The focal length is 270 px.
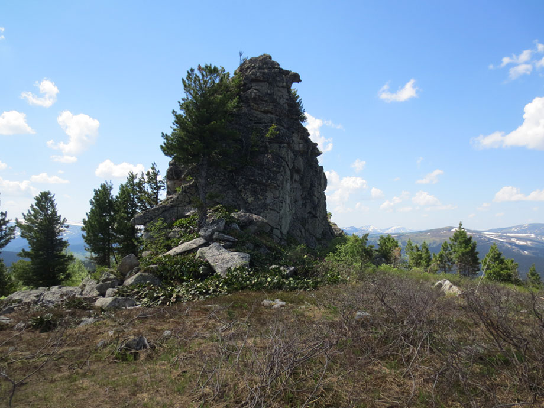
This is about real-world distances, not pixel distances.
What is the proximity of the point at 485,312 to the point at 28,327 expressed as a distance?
31.8 feet

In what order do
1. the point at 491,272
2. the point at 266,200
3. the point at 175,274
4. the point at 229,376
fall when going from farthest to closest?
the point at 491,272 > the point at 266,200 > the point at 175,274 > the point at 229,376

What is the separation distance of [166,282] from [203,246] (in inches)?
126

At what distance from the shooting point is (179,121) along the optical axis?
18035 mm

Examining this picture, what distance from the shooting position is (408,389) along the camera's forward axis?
147 inches

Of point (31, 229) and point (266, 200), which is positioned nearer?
point (266, 200)

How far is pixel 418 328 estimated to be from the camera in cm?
453

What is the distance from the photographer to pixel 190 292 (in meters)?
9.92

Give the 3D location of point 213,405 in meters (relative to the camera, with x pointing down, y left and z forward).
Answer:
(2.47, 0.72, 3.37)

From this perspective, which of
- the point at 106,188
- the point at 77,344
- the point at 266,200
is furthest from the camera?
the point at 106,188

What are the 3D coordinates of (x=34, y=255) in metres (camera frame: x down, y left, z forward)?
(4.93, 22.97, 26.56)

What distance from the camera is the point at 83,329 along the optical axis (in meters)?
6.62

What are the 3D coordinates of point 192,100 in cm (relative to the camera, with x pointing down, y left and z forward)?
(-706, 540, 1863)

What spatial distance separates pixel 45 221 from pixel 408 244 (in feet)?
196

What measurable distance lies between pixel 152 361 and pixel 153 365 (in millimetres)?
182

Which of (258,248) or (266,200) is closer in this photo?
(258,248)

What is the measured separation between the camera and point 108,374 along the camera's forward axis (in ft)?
14.6

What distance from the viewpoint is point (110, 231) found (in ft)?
83.1

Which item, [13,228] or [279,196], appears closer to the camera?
[279,196]

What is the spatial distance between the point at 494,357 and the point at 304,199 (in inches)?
1016

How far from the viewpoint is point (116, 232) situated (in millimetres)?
24531

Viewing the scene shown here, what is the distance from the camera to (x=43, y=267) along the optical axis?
26417 mm

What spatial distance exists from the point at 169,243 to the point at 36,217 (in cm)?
2153
